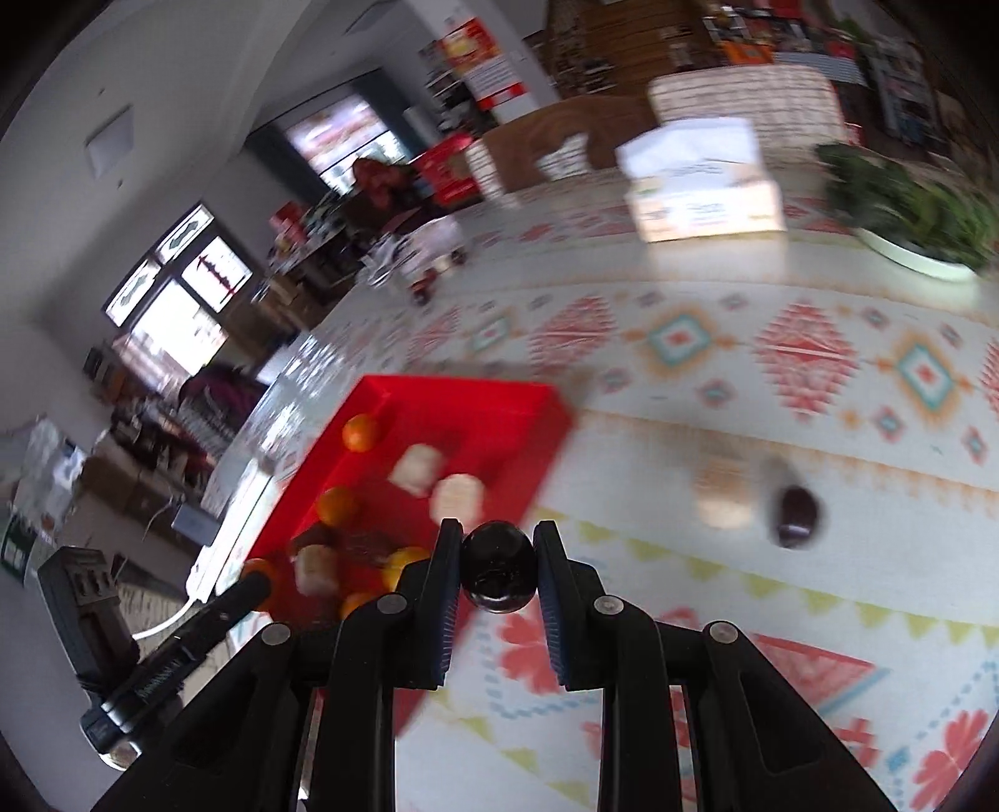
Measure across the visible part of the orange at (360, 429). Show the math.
Real size ≈ 3.4 cm
Edge pixels: (360, 413), (360, 451)
Apparent size = 451 - 413 = 38 px
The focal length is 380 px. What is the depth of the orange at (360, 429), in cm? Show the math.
Depth = focal length * real size / apparent size = 380 * 3.4 / 38 = 34.0 cm
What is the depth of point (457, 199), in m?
2.40
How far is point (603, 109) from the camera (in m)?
0.57
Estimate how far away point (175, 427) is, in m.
2.77
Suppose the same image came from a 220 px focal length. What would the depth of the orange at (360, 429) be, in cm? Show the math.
Depth = focal length * real size / apparent size = 220 * 3.4 / 38 = 19.7 cm
